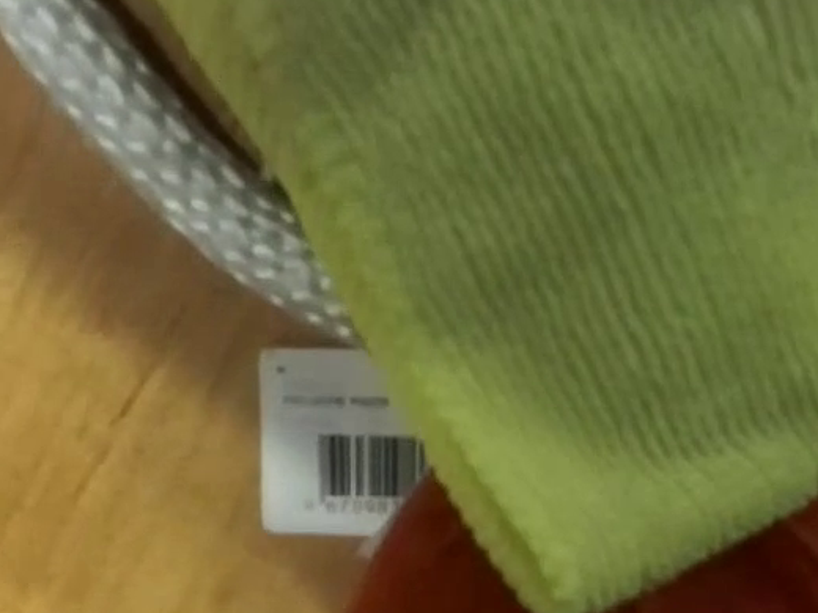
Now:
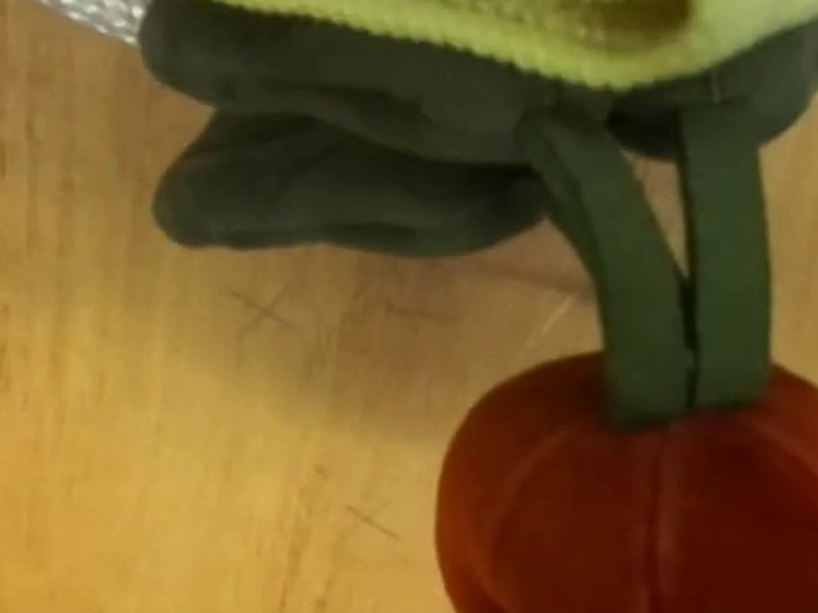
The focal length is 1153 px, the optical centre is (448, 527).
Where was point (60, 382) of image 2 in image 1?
out of view
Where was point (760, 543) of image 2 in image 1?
moved
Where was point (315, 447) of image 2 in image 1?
out of view
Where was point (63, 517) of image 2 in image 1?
out of view
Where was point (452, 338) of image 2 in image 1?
out of view
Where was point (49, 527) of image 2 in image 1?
out of view
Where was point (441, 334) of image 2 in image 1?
out of view
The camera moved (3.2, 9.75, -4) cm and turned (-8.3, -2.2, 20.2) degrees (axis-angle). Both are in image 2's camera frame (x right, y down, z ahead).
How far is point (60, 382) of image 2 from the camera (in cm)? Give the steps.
In image 1: out of view, so can't triangulate
Depth by eye ≈ 28.1 cm
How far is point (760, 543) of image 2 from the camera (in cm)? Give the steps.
In image 1: it moved, so can't triangulate
Depth by eye ≈ 12.8 cm
